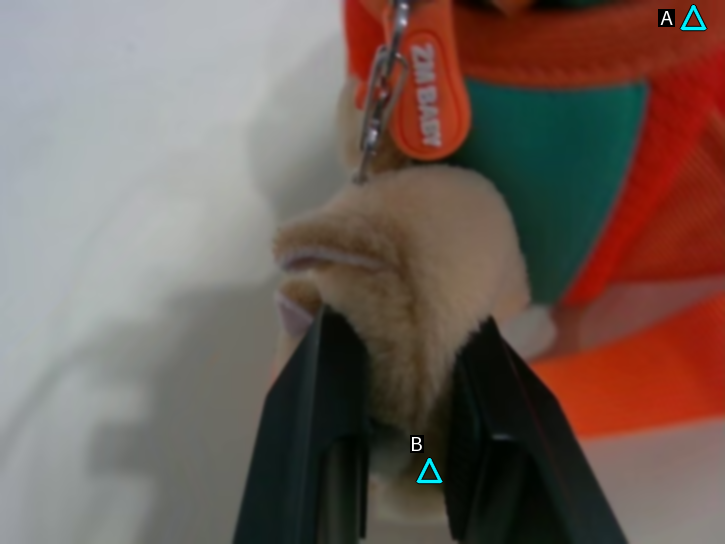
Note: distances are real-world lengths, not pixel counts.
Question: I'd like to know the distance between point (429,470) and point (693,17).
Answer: 8.2 cm

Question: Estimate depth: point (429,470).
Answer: Estimated at 7.2 cm.

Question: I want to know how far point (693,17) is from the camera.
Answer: It's 6.8 cm away.

